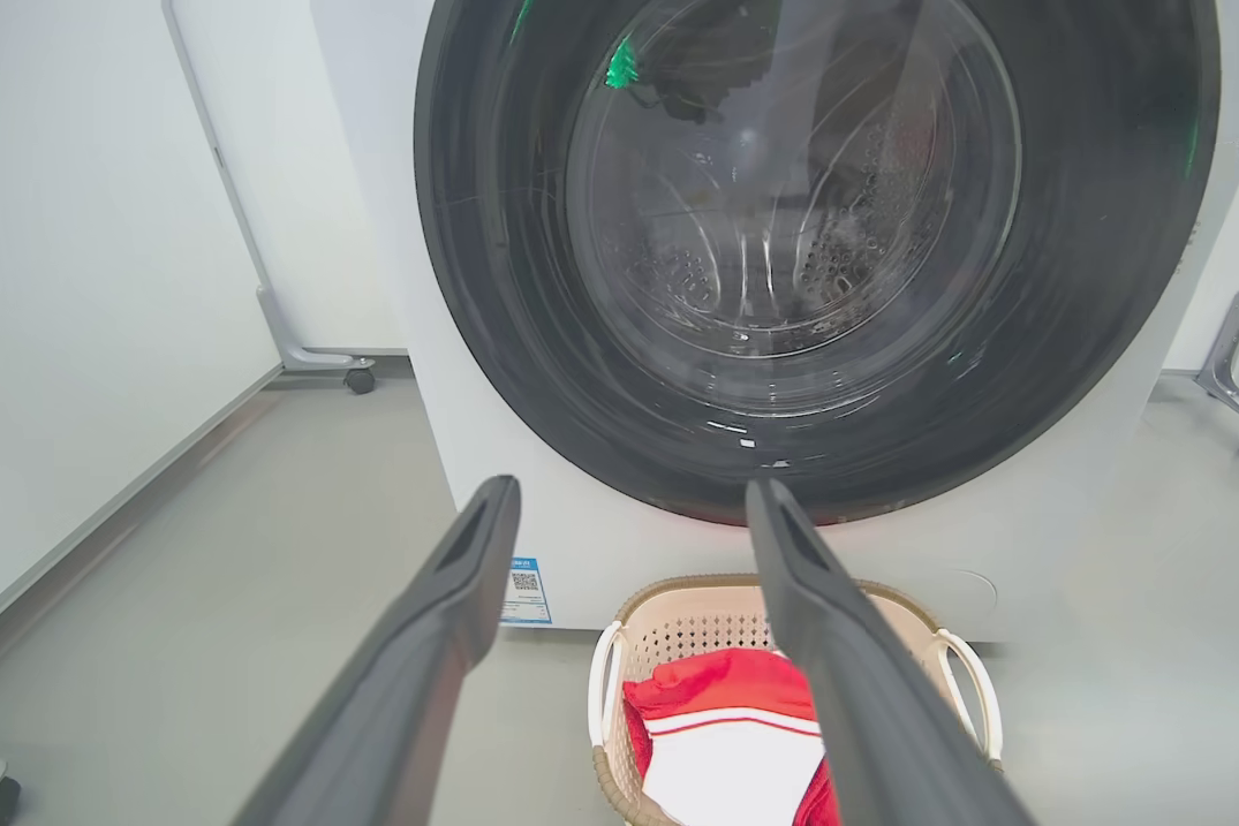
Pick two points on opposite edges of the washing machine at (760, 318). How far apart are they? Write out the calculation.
True size ≈ 56.2 cm
Opposite edges: (403, 318), (1179, 318)
Apparent size = 1179 − 403 = 776 px
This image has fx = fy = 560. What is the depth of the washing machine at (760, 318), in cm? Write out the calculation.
Depth = focal length × true size / apparent size = 560 × 56.2 / 776 = 40.6 cm
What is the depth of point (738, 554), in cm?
53.1
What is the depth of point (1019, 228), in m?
0.342
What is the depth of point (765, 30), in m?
0.338
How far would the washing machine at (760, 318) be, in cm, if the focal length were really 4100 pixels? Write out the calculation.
Depth = focal length × true size / apparent size = 4100 × 56.2 / 776 = 296.9 cm
